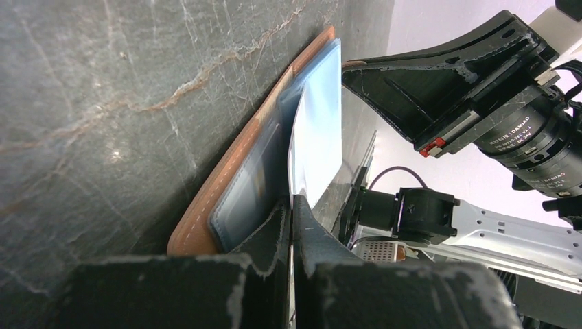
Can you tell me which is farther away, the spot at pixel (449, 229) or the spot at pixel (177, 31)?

That's the spot at pixel (449, 229).

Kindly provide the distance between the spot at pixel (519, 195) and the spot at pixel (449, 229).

They're about 407 millimeters apart.

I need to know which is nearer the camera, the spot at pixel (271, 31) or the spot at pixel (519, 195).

Closer: the spot at pixel (271, 31)

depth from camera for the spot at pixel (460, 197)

747 millimeters from the camera.

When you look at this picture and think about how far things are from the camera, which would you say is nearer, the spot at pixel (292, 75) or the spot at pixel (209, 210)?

The spot at pixel (209, 210) is nearer.

